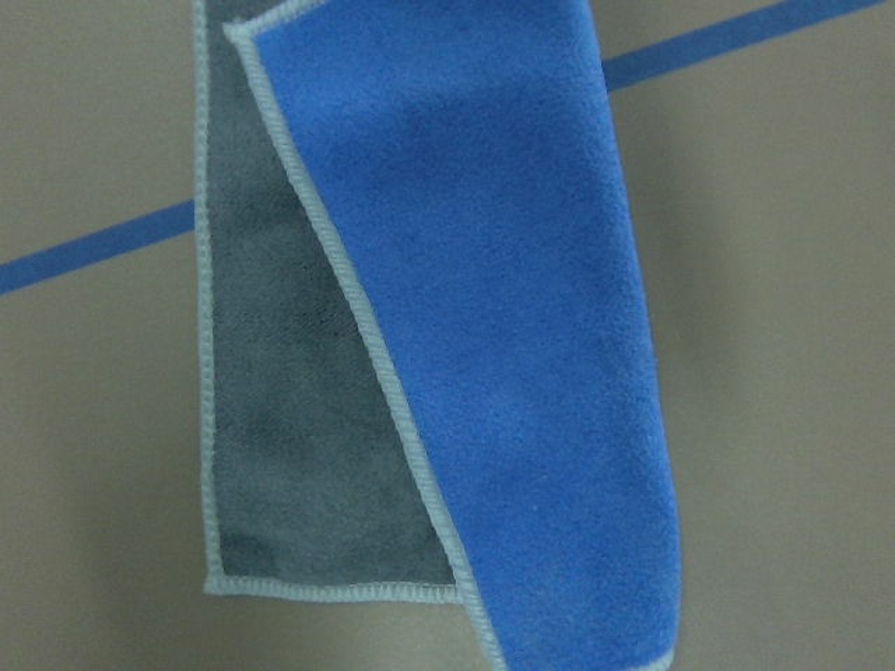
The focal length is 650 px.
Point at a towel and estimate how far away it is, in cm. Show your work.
Position in the image: (434, 418)
Edge pixels: (200, 340), (648, 330)
Size in pixels = √((648 - 200)² + (340 - 330)²) = 448 px
Actual size ≈ 14.9 cm
Distance from the camera = focal length · actual size / size in pixels = 650 · 14.9 / 448 = 21.6 cm
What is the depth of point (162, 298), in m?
0.222
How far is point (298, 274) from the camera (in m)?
0.219
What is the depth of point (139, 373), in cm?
22.4
